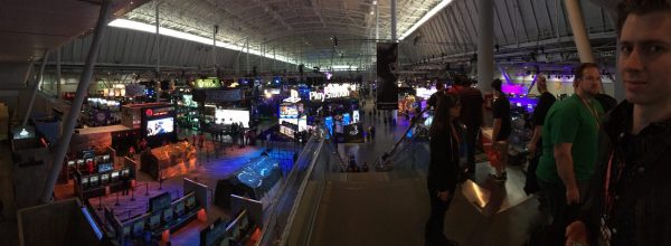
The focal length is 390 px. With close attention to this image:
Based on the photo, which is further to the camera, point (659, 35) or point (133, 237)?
point (133, 237)

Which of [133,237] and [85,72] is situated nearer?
[85,72]

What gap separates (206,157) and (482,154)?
750 inches

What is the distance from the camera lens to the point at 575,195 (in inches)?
92.0

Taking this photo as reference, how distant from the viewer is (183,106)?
3447 centimetres

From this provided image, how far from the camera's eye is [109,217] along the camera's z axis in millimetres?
10891

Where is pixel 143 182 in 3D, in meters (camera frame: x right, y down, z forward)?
(-8.67, 2.70, 17.58)

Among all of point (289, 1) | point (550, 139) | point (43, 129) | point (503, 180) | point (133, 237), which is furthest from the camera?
point (289, 1)

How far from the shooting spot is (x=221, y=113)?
28.7 meters

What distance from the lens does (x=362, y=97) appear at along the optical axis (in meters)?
49.8

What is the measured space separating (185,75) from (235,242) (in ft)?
88.6

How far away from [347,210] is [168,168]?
666 inches

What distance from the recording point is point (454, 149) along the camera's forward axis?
10.4ft

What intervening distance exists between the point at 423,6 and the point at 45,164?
26.0 m

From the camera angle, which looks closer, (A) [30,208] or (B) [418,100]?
(A) [30,208]

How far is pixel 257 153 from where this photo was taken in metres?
23.2

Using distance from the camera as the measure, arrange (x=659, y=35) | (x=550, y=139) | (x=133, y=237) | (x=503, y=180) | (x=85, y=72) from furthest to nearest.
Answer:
(x=133, y=237), (x=85, y=72), (x=503, y=180), (x=550, y=139), (x=659, y=35)

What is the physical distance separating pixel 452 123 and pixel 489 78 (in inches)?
289

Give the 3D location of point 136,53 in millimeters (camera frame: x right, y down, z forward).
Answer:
(-18057, -6358, 35375)

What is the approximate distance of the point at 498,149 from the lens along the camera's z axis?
200 inches

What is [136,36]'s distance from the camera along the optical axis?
33969 millimetres

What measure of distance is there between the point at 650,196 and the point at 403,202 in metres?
3.68

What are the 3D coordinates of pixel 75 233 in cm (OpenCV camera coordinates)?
(-741, 314, 1108)
